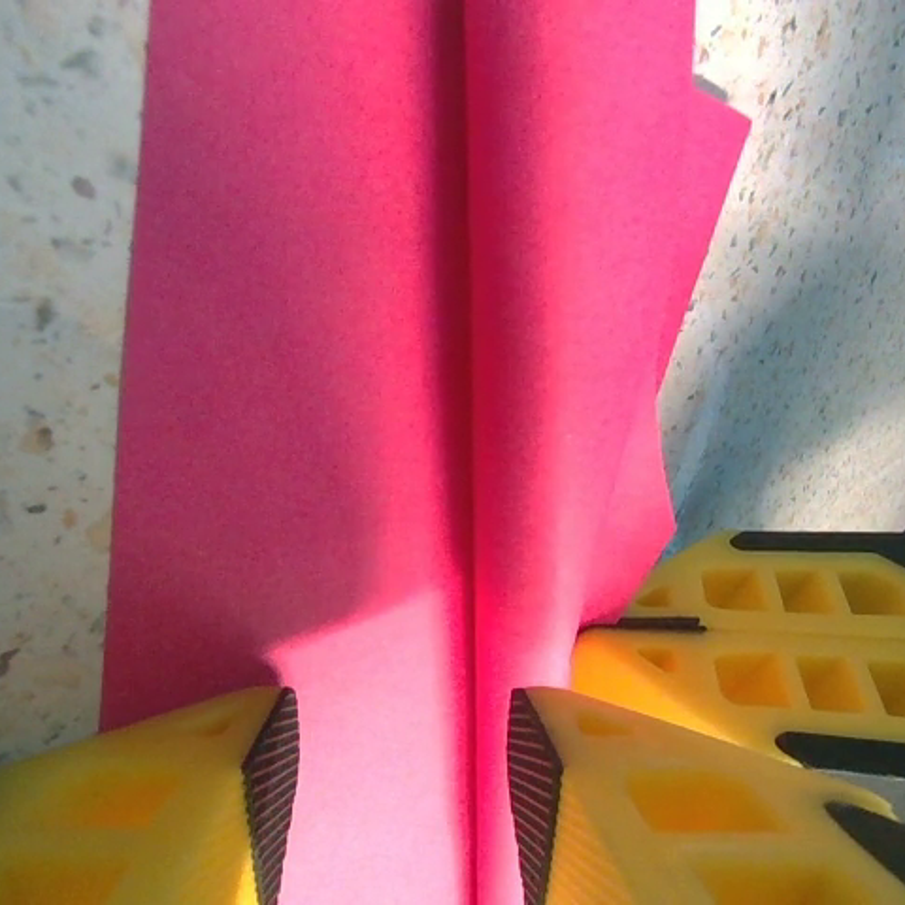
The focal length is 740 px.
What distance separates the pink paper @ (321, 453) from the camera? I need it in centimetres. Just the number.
8.0
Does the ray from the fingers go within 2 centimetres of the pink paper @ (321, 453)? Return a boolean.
false
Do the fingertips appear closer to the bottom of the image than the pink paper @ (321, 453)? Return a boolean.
true
